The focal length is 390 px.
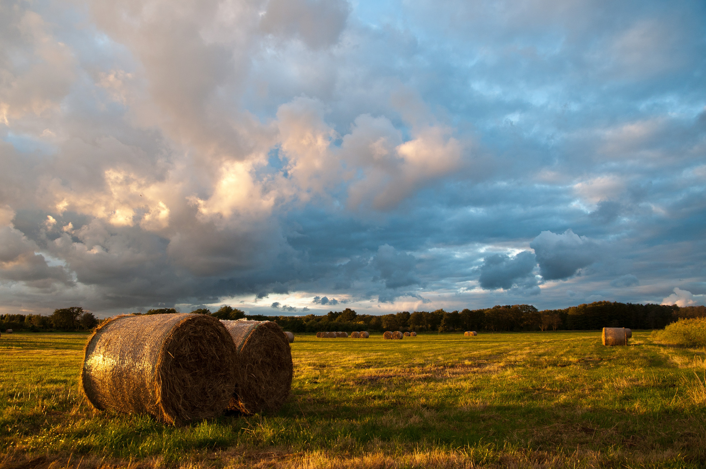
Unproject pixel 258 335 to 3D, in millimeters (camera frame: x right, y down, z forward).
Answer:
(-2459, 2605, 10062)

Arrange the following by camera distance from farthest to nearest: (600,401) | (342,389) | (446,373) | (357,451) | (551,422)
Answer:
1. (446,373)
2. (342,389)
3. (600,401)
4. (551,422)
5. (357,451)

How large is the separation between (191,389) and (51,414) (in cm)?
300

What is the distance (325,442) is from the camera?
659 cm

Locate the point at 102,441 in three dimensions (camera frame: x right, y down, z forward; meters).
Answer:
(-4.18, 3.45, 6.47)

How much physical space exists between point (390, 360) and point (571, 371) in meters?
9.09

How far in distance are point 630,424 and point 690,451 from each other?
1589 millimetres

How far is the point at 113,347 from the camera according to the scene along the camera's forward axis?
877 centimetres

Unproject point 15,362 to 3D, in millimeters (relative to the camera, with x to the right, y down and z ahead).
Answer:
(-15407, 5836, 17719)

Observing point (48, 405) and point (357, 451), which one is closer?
point (357, 451)

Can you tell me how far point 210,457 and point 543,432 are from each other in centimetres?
593

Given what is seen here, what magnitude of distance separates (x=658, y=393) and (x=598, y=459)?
5.89 metres

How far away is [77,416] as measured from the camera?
326 inches

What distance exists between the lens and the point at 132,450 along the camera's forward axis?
20.3 ft

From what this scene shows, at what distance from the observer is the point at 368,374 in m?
15.0

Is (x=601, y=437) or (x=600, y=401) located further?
(x=600, y=401)

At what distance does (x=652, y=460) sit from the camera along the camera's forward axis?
19.0ft

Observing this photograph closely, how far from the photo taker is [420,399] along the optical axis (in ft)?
33.3

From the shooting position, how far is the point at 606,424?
25.6 feet

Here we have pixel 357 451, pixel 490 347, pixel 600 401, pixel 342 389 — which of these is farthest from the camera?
pixel 490 347

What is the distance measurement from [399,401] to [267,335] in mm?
3859

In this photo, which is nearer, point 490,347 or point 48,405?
point 48,405

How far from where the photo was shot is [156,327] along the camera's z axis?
28.1 feet
